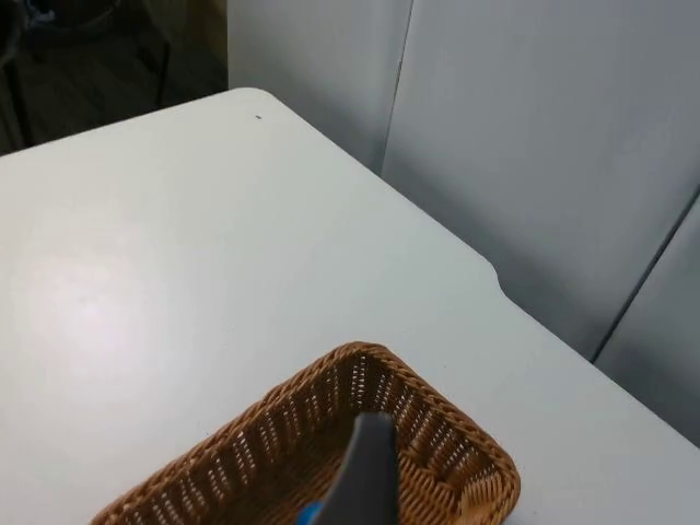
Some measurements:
**I need to know if the spot at pixel 47,259 is closer than 30 centimeters to the camera.**
no

**Please tell me the depth of the spot at pixel 432,27 as seen from the camera. I need it in cm.**
79.1 centimeters

**does the spot at pixel 305,51 sit closer to the lens than the spot at pixel 548,481 does**
no

**Compute the depth of the spot at pixel 31,424 in camera coordinates. I need it in cm.**
58.0 centimeters

**How far off is the spot at pixel 691,462 from whoever took this picture? I need it in cm.**
64.5 centimeters

**What's the z-distance of the spot at pixel 98,403 from the camera? I need it in cm.**
60.3 centimeters

